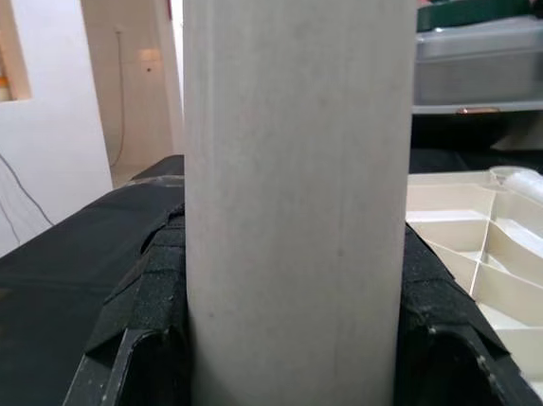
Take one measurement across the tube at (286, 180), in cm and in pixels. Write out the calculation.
Actual size ≈ 3.5 cm
Endpoints: (186, 180), (407, 180)
Size in the image = 407 - 186 = 221 px
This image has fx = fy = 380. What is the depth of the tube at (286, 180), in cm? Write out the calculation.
Distance from the camera = focal length · actual size / size in the image = 380 · 3.5 / 221 = 6.0 cm
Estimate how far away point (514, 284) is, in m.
0.291
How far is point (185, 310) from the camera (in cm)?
6.4
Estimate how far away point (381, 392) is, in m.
0.062
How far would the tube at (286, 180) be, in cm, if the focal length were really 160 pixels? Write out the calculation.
Distance from the camera = focal length · actual size / size in the image = 160 · 3.5 / 221 = 2.5 cm
